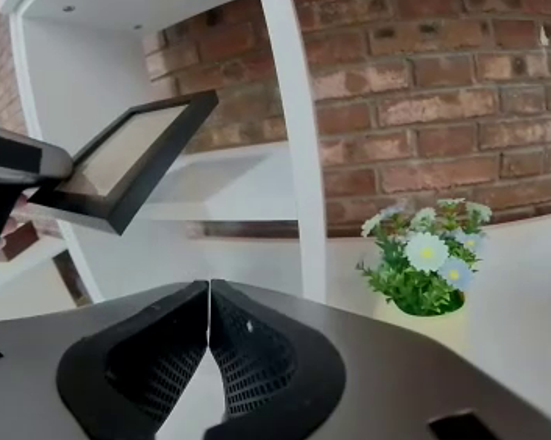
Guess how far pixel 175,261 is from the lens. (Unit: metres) About 0.415 metres
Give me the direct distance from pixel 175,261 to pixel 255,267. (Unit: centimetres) About 14.9 centimetres
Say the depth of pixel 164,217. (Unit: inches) About 6.6 inches
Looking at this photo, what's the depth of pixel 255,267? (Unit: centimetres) About 45.3 centimetres
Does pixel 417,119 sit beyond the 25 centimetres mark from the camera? Yes
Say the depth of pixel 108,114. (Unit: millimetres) About 243 millimetres
